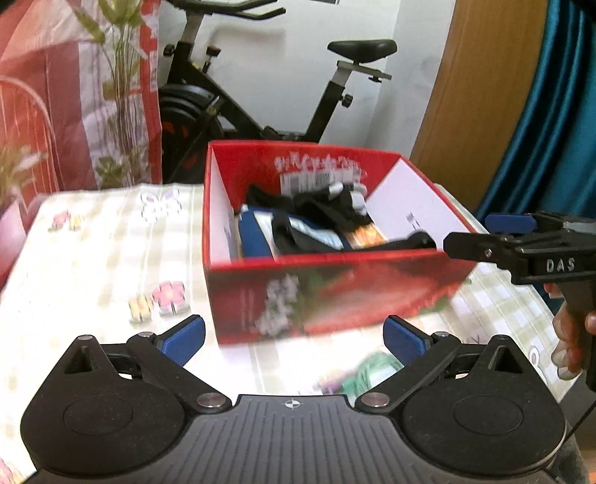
please estimate depth for the spot at (467, 286)
A. 1.783 metres
B. 0.844 metres
C. 0.400 metres
D. 3.767 metres
Answer: C. 0.400 metres
Is the wooden door at (480, 93) nearer to the point the photo was taken from than the red cardboard box at (327, 294)?
A. No
B. Yes
Answer: A. No
What's the depth of the spot at (476, 283) in this frame?
A. 1.044 metres
B. 0.653 metres
C. 0.408 metres
D. 1.669 metres
Answer: C. 0.408 metres
